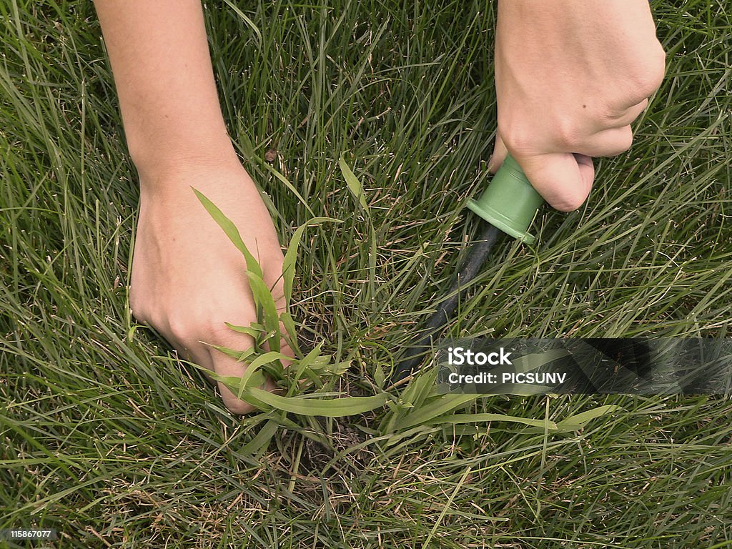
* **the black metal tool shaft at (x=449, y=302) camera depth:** 56.8 cm.
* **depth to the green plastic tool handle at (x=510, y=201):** 56.1 cm.
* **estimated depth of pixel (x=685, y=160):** 60.2 cm.
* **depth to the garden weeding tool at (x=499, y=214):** 56.5 cm.
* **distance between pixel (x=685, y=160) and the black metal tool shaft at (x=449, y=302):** 16.9 cm.
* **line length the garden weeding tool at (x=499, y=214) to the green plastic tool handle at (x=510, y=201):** 1.0 cm.
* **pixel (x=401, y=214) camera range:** 58.2 cm.
